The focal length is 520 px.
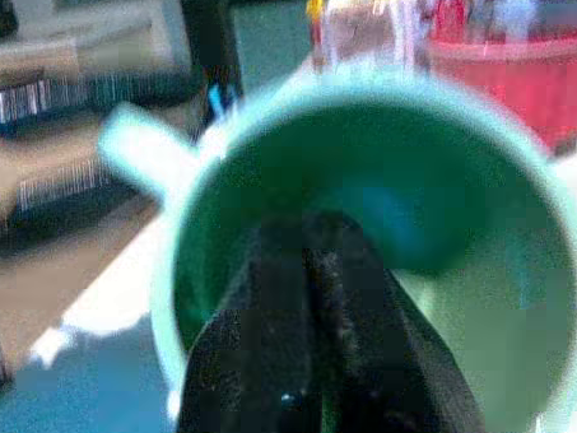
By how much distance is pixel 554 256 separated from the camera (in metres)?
0.10

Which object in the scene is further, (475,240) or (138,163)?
(475,240)

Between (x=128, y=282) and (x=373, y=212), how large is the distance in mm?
197

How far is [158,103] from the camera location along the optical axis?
0.355ft

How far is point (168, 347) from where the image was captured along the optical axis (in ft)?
0.27

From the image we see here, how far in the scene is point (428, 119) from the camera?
99mm

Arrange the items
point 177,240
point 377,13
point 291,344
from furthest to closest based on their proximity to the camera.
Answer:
point 377,13
point 177,240
point 291,344

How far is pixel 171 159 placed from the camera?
10.4 cm

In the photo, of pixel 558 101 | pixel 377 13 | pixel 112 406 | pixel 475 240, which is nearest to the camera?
pixel 475 240

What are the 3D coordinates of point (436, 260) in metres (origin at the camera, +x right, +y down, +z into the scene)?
(0.040, 0.012, 0.142)

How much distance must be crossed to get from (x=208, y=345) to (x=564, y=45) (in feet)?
1.11

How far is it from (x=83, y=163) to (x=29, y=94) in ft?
0.06

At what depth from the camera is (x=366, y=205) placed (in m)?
0.14

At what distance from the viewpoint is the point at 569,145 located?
369mm

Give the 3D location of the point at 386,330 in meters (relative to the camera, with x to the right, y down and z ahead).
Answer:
(0.012, 0.014, 0.063)

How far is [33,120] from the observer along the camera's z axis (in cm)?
10.3

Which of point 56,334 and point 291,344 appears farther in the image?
point 56,334

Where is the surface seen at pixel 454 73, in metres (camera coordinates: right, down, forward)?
(0.118, -0.103, 0.368)

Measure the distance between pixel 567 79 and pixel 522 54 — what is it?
0.117 ft

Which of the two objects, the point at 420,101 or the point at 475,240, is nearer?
the point at 420,101

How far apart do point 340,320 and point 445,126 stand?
5.1 centimetres

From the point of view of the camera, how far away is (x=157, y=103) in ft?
0.35

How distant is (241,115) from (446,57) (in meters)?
0.31
